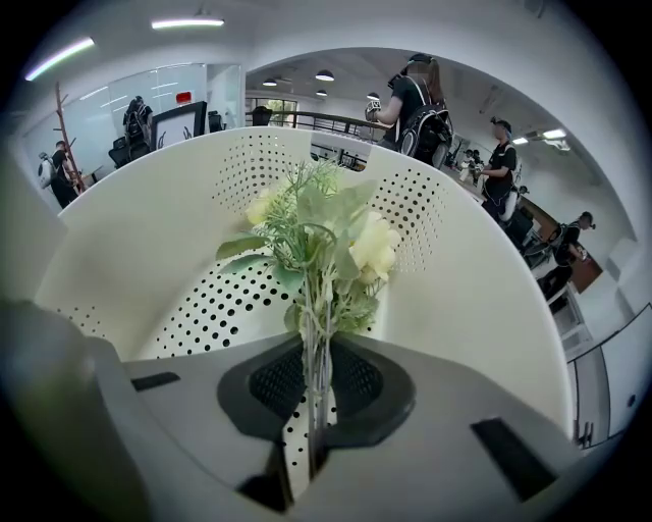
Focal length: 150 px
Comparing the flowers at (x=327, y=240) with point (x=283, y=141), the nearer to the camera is the flowers at (x=327, y=240).
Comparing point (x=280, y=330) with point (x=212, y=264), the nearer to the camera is point (x=280, y=330).
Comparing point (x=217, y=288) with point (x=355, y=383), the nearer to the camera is point (x=355, y=383).
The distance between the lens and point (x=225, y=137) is 5.1 in.
